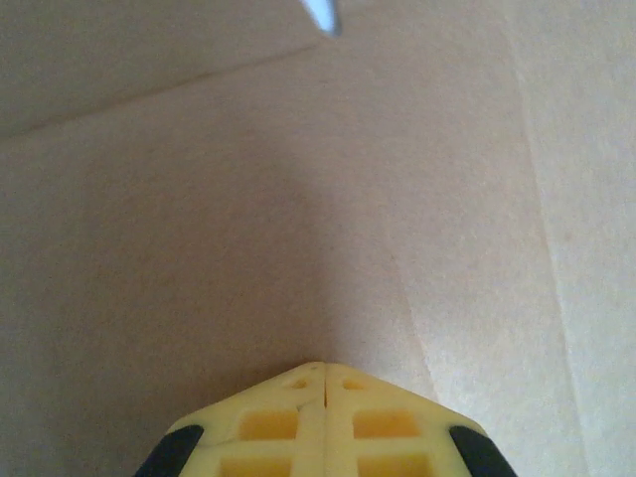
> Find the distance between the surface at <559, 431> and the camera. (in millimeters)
It's 140 millimeters away.
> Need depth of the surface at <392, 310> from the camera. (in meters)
About 0.103 meters from the camera.
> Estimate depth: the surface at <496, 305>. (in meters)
0.118 meters from the camera.
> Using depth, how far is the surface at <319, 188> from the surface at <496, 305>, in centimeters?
6.8 centimeters or so.
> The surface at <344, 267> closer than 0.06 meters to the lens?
No
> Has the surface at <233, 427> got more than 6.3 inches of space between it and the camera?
No
